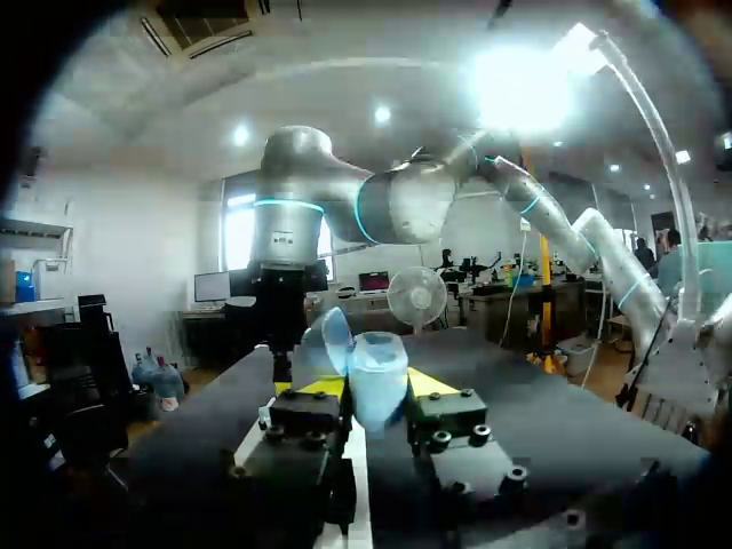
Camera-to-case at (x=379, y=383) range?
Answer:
About 0.096 m.
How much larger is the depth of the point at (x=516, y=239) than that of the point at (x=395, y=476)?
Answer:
It's 2.658 m deeper.
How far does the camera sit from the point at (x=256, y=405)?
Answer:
It's about 0.331 m away.
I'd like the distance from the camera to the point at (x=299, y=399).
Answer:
Depth: 0.080 m.
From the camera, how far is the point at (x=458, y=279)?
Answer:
Somewhere near 1.819 m.
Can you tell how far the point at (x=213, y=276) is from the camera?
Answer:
Depth: 2.318 m.
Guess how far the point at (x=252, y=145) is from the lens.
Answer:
About 2.153 m.
